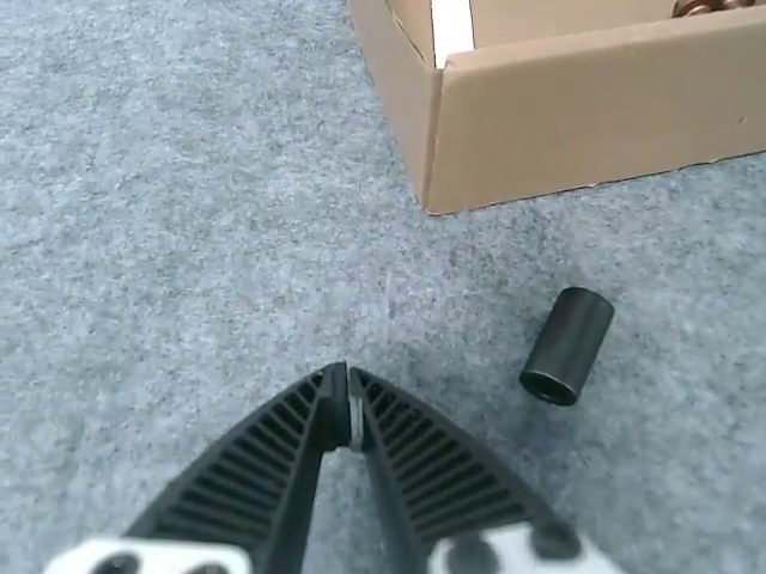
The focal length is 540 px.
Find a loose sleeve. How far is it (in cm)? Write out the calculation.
Pixel: (566, 348)
Edge pixels: (542, 400), (593, 290)
Apparent size = sqrt((593 - 542)**2 + (400 - 290)**2) = 121 px
Real size ~ 3.8 cm
Depth = focal length * real size / apparent size = 540 * 3.8 / 121 = 17.0 cm
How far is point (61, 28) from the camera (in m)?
0.257
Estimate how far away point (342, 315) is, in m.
0.184
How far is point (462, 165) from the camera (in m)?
0.182
